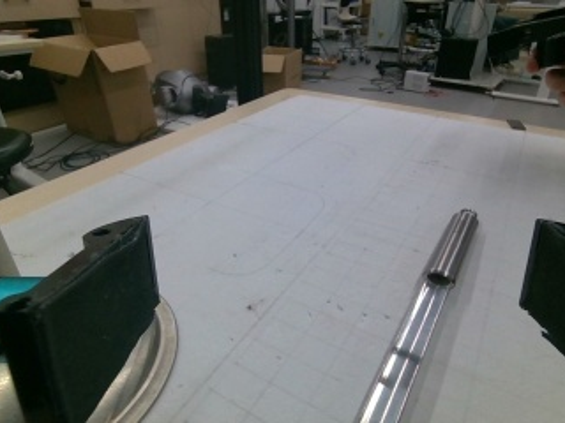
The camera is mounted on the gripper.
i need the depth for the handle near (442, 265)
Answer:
Approx. 10.5 in.
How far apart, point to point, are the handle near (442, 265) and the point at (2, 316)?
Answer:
Approx. 10.3 in.
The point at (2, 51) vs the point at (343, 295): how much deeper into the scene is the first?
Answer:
Approx. 38.7 in.
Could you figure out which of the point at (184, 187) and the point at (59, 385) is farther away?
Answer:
The point at (184, 187).
